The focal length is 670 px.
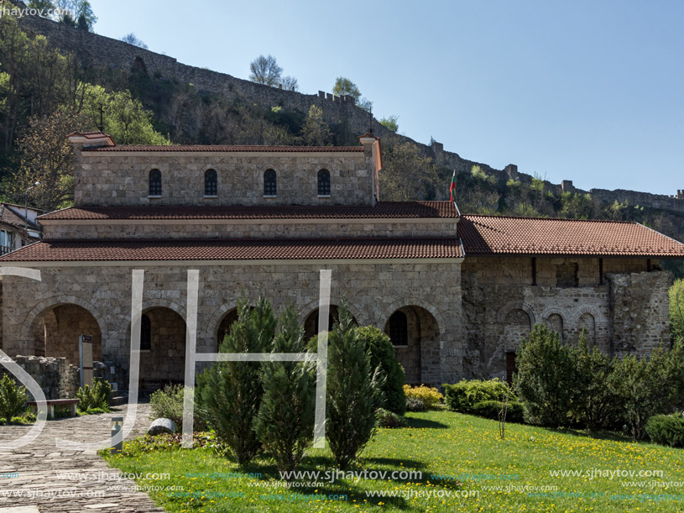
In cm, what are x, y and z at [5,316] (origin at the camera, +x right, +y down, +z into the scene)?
(-1319, 234, 2595)

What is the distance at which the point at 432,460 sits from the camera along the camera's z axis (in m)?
13.1

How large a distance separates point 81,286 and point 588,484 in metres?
20.5

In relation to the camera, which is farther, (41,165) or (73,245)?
(41,165)

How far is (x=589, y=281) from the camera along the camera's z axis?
98.8 ft

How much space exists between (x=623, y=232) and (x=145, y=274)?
2203 centimetres

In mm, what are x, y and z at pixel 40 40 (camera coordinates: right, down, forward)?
(-28073, -20099, 61713)

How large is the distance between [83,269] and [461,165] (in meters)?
56.5

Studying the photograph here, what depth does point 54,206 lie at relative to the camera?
146 ft

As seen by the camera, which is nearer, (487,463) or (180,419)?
(487,463)

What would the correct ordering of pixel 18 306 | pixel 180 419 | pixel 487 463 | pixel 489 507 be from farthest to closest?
pixel 18 306
pixel 180 419
pixel 487 463
pixel 489 507

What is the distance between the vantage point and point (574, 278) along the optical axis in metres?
30.2

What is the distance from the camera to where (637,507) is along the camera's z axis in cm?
1055

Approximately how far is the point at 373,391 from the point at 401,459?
1854 millimetres

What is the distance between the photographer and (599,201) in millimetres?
78135

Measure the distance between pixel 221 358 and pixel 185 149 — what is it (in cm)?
1979

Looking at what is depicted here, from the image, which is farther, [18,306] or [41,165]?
[41,165]

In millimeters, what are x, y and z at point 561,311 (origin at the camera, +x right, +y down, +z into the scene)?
(9644, 2439, 29452)

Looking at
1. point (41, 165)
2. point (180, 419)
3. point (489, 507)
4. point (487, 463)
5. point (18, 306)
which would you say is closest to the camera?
point (489, 507)

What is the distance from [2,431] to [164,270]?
38.9 ft

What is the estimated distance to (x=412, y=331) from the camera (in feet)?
93.4

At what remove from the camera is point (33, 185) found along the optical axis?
135 feet

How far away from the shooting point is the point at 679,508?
34.9 ft
